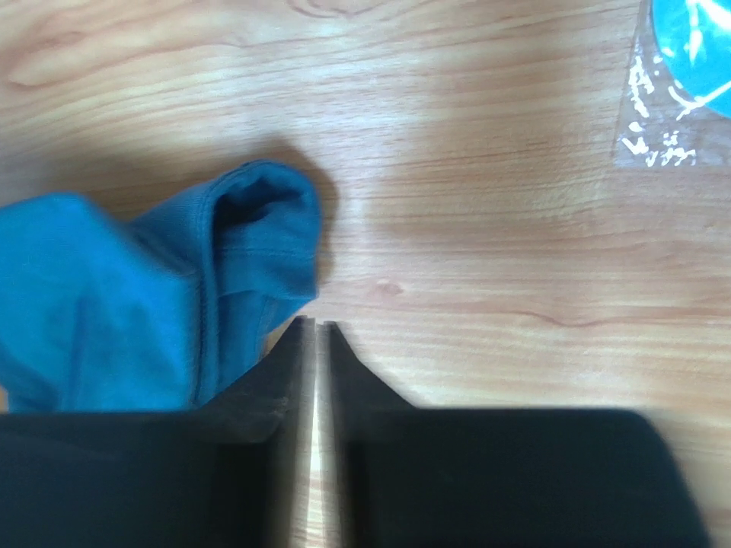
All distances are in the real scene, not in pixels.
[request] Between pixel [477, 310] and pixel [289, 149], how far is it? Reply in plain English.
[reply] 8 cm
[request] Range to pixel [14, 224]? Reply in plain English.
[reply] Approximately 17 cm.
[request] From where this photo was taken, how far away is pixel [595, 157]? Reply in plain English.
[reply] Roughly 14 cm from the viewpoint.
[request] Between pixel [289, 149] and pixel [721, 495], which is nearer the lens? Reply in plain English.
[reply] Pixel [289, 149] sits closer.
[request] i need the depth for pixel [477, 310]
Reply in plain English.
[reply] I'd estimate 18 cm.
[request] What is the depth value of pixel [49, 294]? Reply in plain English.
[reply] That's 19 cm.
